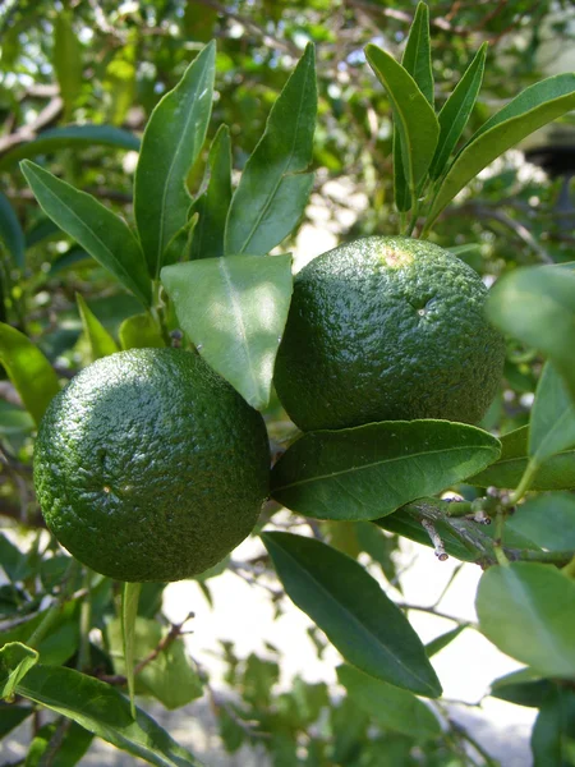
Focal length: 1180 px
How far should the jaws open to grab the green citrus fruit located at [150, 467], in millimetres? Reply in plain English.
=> In reality, the green citrus fruit located at [150, 467] is 57 millimetres wide.
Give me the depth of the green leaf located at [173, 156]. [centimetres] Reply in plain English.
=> Relative to the camera, the green leaf located at [173, 156] sits at a depth of 34.0 centimetres.
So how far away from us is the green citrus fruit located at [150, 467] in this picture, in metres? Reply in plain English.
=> From the lens, the green citrus fruit located at [150, 467] is about 0.278 metres away.
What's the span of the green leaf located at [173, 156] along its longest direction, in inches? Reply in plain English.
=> The object referred to as the green leaf located at [173, 156] is roughly 2.7 inches long.
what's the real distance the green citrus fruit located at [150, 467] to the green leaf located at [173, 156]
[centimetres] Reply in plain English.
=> The segment joining the green citrus fruit located at [150, 467] and the green leaf located at [173, 156] has a length of 10.5 centimetres.
